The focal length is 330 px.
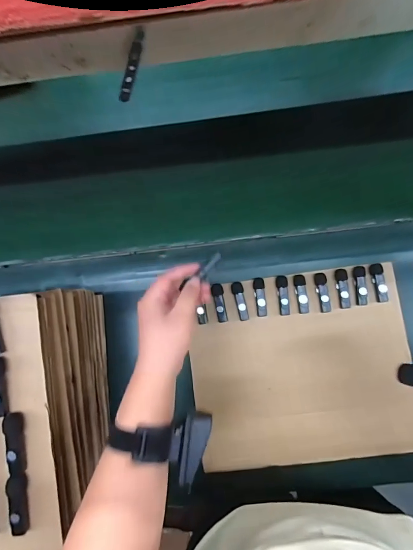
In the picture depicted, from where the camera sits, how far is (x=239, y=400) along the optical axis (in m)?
0.54

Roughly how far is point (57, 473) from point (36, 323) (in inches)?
6.82

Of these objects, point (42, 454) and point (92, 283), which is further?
point (92, 283)

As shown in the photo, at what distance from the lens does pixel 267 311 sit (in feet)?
1.80

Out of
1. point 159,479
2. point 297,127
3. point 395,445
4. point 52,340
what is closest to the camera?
point 159,479

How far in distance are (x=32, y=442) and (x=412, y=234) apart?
26.21 inches

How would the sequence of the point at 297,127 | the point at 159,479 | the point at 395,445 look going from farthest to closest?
the point at 297,127
the point at 395,445
the point at 159,479

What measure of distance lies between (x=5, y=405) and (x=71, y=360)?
0.306 feet

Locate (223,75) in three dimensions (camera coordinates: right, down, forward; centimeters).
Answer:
(3.9, -45.7, 75.8)

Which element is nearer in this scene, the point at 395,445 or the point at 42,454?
the point at 42,454

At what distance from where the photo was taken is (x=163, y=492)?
13.39 inches

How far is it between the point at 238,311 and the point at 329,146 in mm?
468

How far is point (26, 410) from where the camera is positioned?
37.1 cm

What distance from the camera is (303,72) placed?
72.0cm

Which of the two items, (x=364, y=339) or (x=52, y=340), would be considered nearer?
(x=52, y=340)

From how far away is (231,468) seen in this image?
524mm

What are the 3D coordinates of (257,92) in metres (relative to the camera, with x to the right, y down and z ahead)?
(0.118, -0.423, 0.767)

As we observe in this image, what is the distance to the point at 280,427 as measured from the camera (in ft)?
1.74

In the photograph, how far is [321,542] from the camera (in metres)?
0.33

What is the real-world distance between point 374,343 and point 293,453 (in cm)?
21.7

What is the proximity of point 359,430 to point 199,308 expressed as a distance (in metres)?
0.31

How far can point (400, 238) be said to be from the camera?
2.015 ft

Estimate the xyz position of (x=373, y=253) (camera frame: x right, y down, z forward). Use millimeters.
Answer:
(324, -43, 643)
